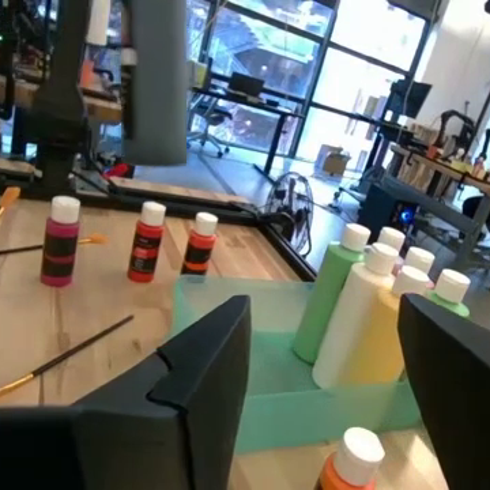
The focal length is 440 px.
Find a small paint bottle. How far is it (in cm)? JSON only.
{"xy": [149, 229], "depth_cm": 53.4}
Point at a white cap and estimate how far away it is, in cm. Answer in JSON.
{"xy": [360, 455], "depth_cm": 26.0}
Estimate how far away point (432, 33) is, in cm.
498.9
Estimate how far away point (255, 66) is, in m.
4.701
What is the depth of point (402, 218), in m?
3.615
